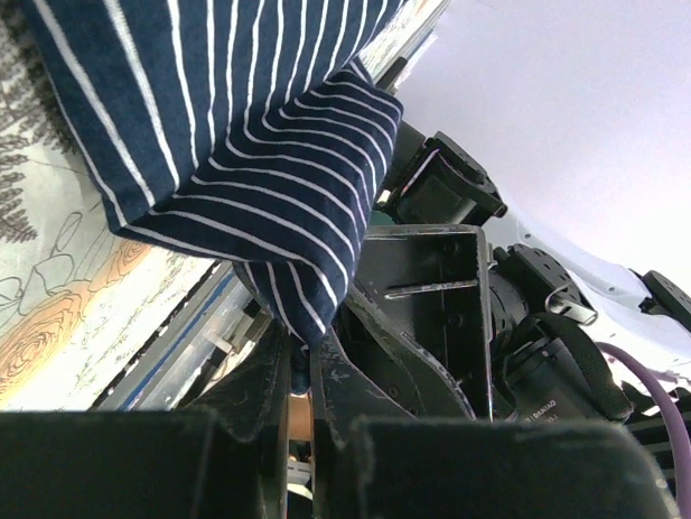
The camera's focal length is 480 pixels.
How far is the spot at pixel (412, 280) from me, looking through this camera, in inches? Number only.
7.5
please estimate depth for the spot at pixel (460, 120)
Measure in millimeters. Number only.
763
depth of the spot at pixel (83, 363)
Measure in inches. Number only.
6.3
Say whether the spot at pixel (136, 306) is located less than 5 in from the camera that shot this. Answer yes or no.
No.
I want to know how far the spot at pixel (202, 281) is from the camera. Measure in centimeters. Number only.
28.1
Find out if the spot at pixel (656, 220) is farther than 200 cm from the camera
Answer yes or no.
No.
